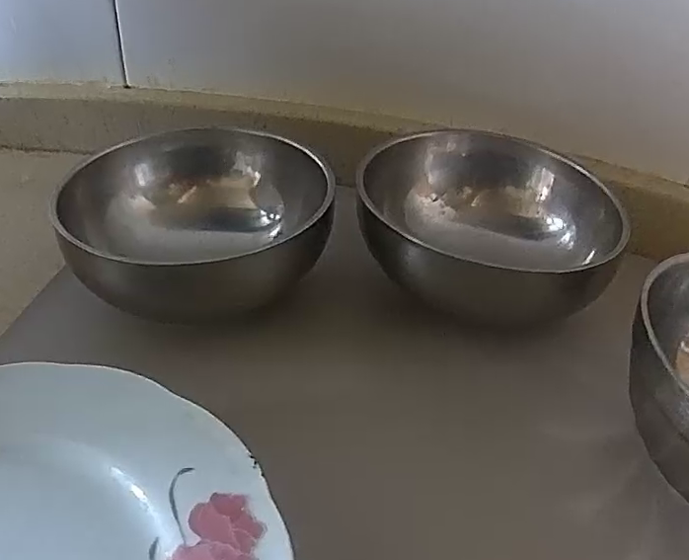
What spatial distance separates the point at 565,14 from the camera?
0.33 meters

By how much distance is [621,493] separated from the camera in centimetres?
24.2

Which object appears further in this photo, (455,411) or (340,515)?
(455,411)

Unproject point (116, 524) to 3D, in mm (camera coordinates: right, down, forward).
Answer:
(-63, 68, 189)

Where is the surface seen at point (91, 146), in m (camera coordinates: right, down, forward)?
(-0.148, -0.085, 0.423)

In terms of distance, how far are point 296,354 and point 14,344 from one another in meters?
0.12

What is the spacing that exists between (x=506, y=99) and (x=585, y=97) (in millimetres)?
40

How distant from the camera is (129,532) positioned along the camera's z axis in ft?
0.61

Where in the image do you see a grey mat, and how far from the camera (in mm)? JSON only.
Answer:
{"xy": [527, 539], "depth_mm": 224}

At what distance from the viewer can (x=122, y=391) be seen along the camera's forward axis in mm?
212

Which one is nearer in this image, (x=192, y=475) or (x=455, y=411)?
(x=192, y=475)

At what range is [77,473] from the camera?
20.4 cm

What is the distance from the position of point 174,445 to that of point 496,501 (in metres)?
0.11

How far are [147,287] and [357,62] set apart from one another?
18.1 cm

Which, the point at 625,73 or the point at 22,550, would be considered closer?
the point at 22,550

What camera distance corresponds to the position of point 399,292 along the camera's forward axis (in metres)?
0.32

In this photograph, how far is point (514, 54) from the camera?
13.64 inches

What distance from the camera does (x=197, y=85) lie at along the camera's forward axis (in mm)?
402
